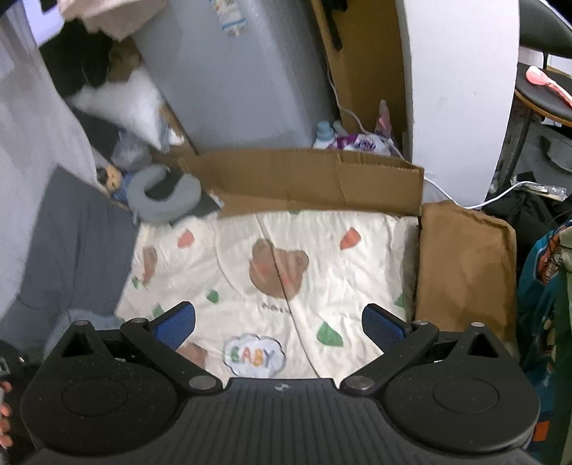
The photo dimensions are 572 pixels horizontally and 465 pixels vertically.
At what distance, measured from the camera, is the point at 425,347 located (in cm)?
7.0

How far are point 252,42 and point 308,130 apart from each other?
0.345 meters

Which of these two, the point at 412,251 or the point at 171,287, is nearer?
the point at 412,251

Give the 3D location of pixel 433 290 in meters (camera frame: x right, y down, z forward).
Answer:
(0.329, 0.106, 0.517)

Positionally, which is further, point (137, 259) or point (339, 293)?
point (137, 259)

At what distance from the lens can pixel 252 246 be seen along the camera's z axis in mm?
854

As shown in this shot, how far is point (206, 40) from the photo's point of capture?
53.7cm

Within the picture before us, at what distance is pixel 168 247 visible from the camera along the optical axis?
90.2 cm

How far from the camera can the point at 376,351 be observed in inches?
22.65

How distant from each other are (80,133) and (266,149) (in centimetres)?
71.3

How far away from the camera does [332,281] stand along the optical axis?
0.715 meters

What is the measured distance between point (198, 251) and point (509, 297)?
3.117 feet

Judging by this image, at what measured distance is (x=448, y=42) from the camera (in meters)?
0.313

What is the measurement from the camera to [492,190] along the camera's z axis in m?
0.684

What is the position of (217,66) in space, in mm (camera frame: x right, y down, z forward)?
(-190, -496, 612)

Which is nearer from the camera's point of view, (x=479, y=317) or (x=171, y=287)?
(x=479, y=317)

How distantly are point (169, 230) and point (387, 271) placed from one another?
75.3 cm

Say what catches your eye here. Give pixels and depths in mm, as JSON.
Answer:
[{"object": "folded tan-brown cloth", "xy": [465, 265], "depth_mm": 509}, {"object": "flattened brown cardboard sheet", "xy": [304, 182], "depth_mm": 834}]
